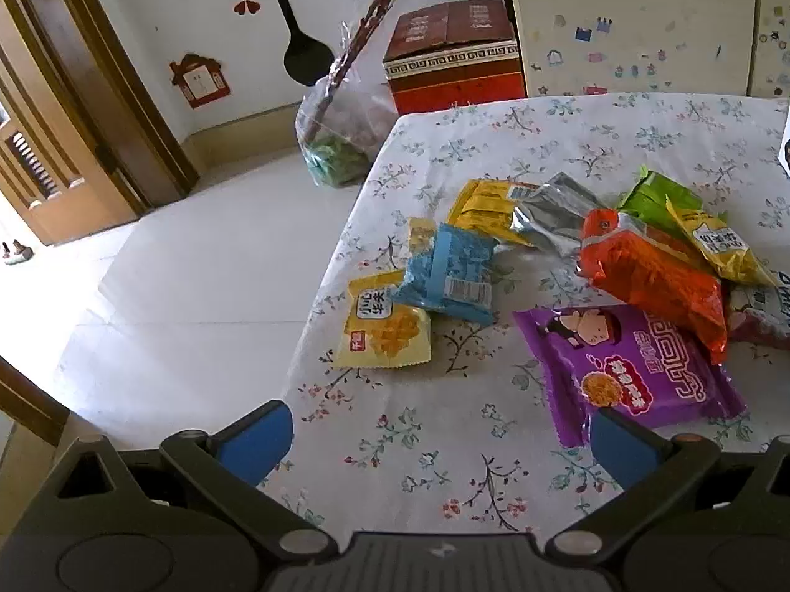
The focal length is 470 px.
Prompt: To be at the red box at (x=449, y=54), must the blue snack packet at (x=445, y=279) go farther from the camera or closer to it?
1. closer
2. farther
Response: 2

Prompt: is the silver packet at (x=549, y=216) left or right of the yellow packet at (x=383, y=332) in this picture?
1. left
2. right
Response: 2

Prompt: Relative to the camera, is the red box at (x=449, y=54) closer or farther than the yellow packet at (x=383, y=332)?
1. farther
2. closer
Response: 1

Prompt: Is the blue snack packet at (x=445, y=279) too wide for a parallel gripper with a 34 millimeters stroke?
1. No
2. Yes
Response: 2

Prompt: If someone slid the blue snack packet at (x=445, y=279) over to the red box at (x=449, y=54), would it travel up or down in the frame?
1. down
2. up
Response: 2

